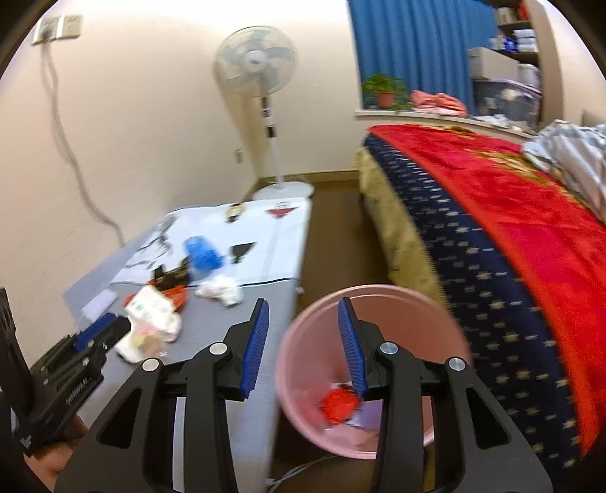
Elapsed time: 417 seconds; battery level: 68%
### farther from camera: the standing fan at (258, 72) or pixel (271, 288)?
standing fan at (258, 72)

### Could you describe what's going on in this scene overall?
A robot's or hand-held gripper with blue-tipped fingers is facing a bedroom, with a low surface holding assorted small items on the left and a bed with a red cover on the right. A pink basin sits between them, and a blue curtain hangs at the back of the room.

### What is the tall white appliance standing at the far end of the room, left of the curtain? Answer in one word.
Fan

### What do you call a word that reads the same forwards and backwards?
A word that reads the same in both directions is called a palindrome.

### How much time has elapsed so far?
417 seconds

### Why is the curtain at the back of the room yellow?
It isn't yellow; it's blue.

